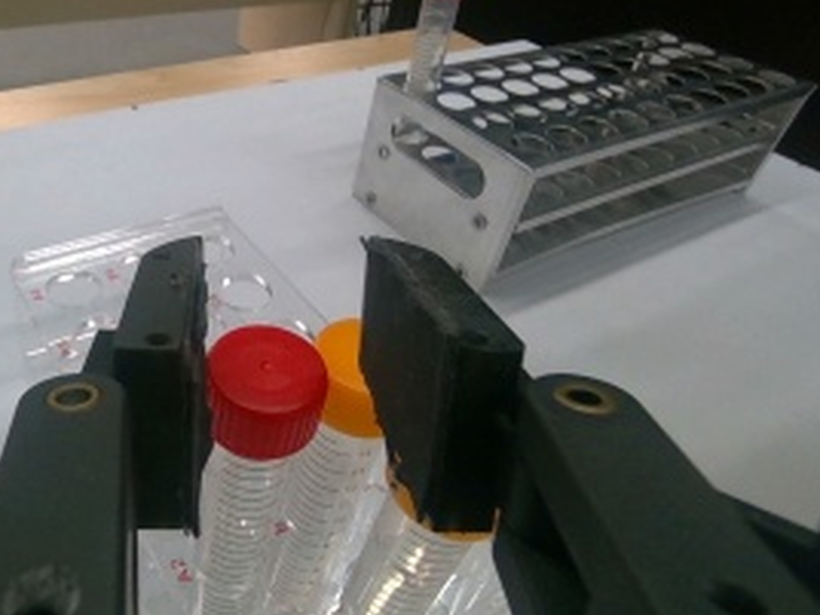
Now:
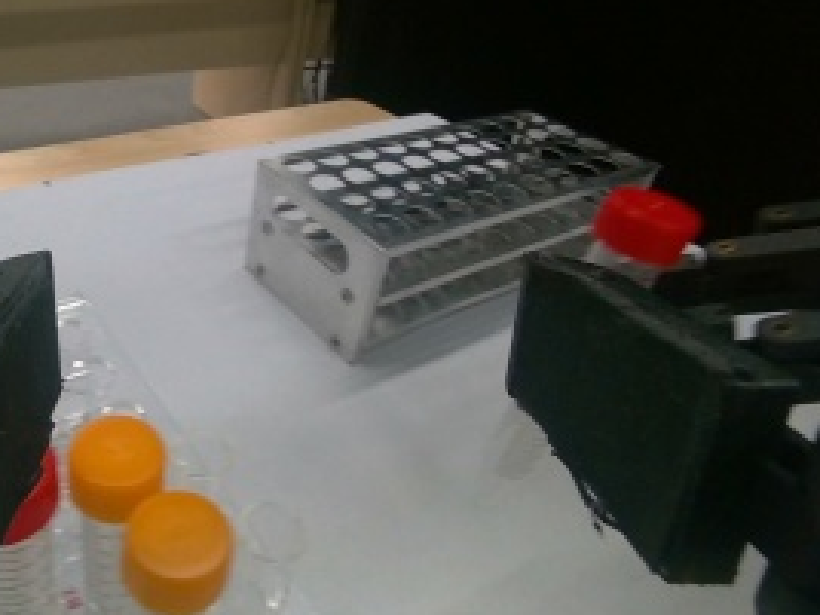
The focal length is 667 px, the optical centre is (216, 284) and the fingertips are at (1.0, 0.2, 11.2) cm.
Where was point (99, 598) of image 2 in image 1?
[303, 522]
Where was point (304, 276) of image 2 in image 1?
[426, 202]
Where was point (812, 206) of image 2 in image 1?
out of view
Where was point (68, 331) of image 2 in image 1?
[211, 249]
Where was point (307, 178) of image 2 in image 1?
[435, 96]
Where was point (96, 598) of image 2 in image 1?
[299, 522]
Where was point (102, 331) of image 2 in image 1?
[247, 246]
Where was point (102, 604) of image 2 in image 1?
[305, 528]
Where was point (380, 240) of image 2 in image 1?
[526, 160]
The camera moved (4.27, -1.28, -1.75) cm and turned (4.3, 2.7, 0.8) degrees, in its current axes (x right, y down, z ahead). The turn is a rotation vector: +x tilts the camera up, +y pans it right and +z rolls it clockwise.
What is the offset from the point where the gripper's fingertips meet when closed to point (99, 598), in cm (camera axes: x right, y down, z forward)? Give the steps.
Same point in image 1: (303, 522)
Lens distortion: small
With the camera's turn undone = (303, 522) rotated by (-4.3, -2.7, -0.8) degrees = (277, 578)
Shift in x = 277 - 99 = 178 px
Pixels from centre = 277 - 216 = 61 px
Depth = (focal length * move right - pixels from centre * move ahead) / shift = (667 * 4.27 - 61 * (-1.75)) / 178 = (2848.09 - (-106.75)) / 178 = 2954.84 / 178 = 16.6 cm
Right of the camera = (x - centre x) * depth / focal length = (99 - 216) * 16.6 / 667 = -2.9 cm
Down from the camera = (y - centre y) * depth / focal length = (598 - 284) * 16.6 / 667 = 7.8 cm
From the fingertips = (right, down, depth) - fingertips = (-2.9, 7.8, 16.6) - (1.0, 0.2, 11.2) = (-3.9, 7.6, 5.4) cm
Between the fingers? no
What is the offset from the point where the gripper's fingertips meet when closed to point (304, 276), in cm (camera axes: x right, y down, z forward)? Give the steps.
Same point in image 1: (426, 202)
Lens distortion: small
With the camera's turn undone = (426, 202) rotated by (-4.3, -2.7, -0.8) degrees = (390, 251)
Shift in x = 390 - 304 = 86 px
Pixels from centre = 390 - 216 = 174 px
Depth = (focal length * move right - pixels from centre * move ahead) / shift = (667 * 4.27 - 174 * (-1.75)) / 86 = (2848.09 - (-304.5)) / 86 = 3152.59 / 86 = 36.7 cm
Right of the camera = (x - centre x) * depth / focal length = (304 - 216) * 36.7 / 667 = 4.8 cm
Down from the camera = (y - centre y) * depth / focal length = (276 - 284) * 36.7 / 667 = -0.4 cm
From the fingertips = (right, down, depth) - fingertips = (4.8, -0.4, 36.7) - (1.0, 0.2, 11.2) = (3.8, -0.6, 25.5) cm
Between the fingers? no
